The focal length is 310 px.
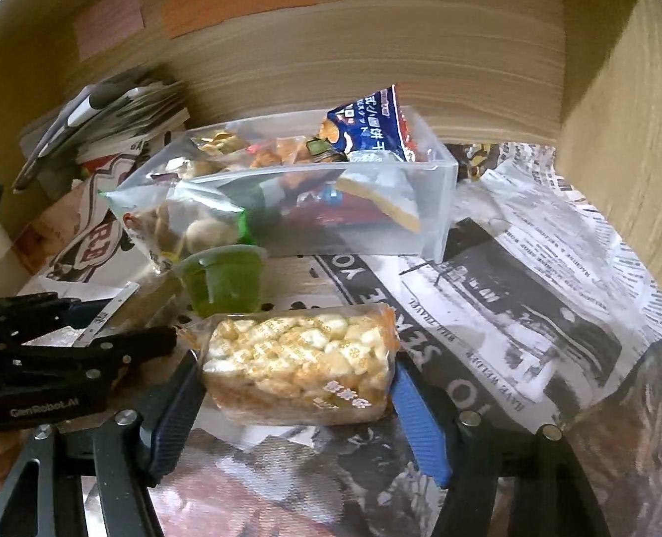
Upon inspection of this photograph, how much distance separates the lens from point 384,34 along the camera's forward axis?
0.277 metres

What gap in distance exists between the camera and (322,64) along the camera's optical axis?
1.030 ft

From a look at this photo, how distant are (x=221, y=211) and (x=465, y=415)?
0.148 meters

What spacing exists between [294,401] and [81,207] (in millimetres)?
383

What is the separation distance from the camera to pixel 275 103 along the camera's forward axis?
0.356 meters

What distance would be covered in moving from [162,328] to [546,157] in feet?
1.534

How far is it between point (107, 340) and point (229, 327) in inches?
2.87

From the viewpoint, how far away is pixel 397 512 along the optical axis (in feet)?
0.303

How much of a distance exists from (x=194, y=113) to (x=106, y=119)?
13.4 cm

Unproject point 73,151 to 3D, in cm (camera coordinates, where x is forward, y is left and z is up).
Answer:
(31.2, 37.5, 18.4)

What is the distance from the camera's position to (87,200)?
290 mm

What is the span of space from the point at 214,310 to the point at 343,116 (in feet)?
0.633

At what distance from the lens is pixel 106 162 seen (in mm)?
314

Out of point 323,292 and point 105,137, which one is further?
point 105,137

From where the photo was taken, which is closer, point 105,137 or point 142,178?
point 142,178

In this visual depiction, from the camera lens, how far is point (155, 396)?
7.4cm

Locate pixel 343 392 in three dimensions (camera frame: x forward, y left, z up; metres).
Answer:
(0.101, -0.005, -0.043)

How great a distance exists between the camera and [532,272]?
0.197 m

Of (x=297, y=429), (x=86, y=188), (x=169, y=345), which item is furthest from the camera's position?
(x=86, y=188)

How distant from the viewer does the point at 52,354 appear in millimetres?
90

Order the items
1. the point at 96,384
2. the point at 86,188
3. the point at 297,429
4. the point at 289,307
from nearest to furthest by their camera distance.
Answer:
the point at 96,384 → the point at 297,429 → the point at 289,307 → the point at 86,188

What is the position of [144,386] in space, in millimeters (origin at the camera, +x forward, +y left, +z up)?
(144, 106, -68)
